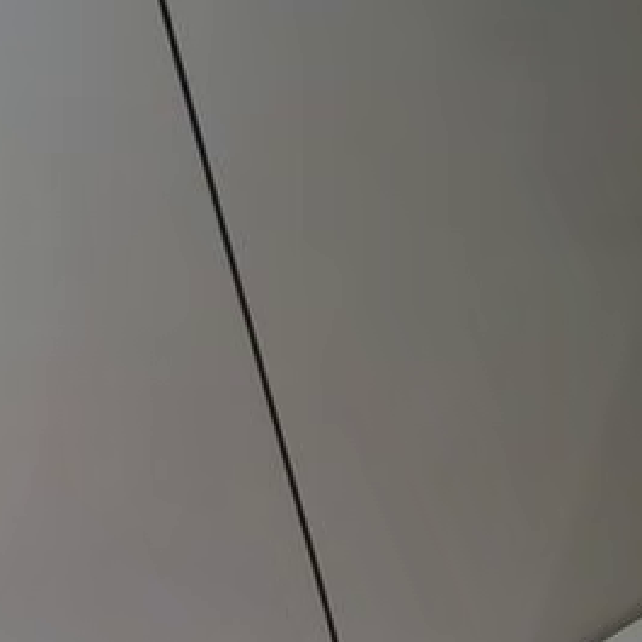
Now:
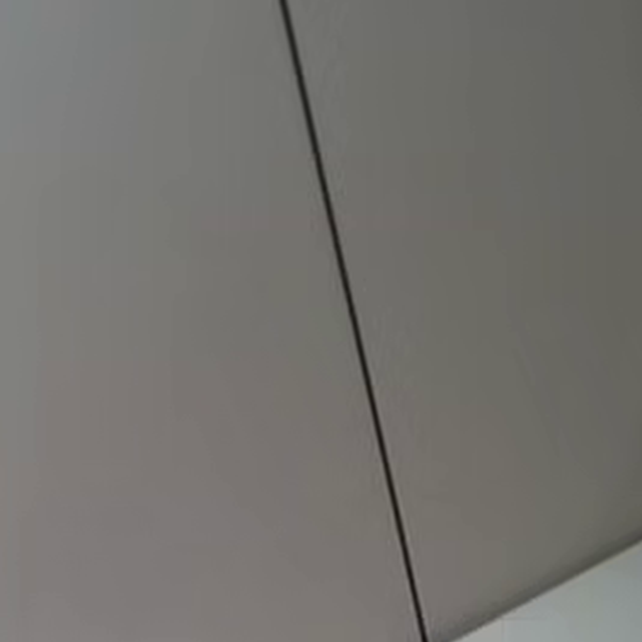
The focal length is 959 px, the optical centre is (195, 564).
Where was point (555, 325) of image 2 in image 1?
[479, 454]
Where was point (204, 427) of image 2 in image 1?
[139, 564]
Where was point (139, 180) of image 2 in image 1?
[69, 327]
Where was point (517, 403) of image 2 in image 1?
[446, 529]
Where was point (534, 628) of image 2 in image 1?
out of view
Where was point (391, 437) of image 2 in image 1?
[325, 567]
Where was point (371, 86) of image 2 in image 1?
[293, 235]
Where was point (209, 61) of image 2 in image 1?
[136, 215]
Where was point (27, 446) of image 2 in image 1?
out of view
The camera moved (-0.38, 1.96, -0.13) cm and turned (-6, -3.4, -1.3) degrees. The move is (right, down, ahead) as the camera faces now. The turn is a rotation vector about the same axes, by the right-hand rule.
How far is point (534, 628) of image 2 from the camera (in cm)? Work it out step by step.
In image 1: out of view, so can't triangulate
Depth by eye ≈ 59.5 cm
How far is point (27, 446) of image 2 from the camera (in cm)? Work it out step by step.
In image 1: out of view, so can't triangulate
Depth by eye ≈ 47.0 cm
